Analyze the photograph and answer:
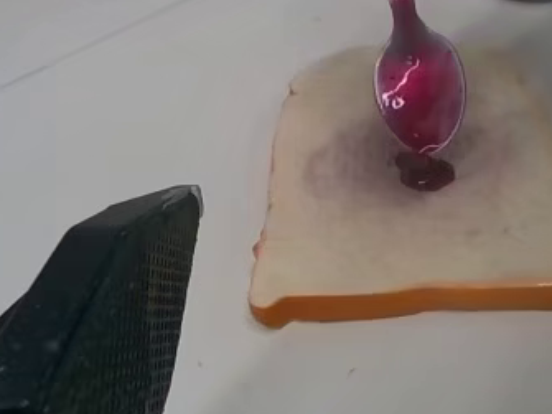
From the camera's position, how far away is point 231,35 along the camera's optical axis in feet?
1.06

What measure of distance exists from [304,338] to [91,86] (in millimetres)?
170

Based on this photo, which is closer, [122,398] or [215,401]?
[122,398]

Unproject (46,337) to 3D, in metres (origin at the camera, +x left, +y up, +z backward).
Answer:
(0.021, -0.012, -0.067)

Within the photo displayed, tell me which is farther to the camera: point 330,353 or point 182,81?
point 182,81

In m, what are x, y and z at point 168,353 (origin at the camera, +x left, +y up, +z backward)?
(0.014, -0.019, -0.091)

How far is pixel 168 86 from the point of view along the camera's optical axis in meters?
0.30

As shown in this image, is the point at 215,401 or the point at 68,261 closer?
the point at 68,261

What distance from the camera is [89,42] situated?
334 millimetres

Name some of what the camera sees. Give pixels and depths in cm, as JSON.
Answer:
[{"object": "small silver spoon", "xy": [417, 78], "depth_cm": 18.6}]

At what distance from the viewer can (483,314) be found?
195mm

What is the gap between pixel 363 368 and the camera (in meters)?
0.19

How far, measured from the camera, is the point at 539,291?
0.608ft

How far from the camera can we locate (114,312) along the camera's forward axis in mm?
75

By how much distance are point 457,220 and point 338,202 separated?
0.131 ft

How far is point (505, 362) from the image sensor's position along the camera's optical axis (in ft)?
0.60

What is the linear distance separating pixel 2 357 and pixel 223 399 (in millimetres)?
129

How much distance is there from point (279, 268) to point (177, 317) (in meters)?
0.11
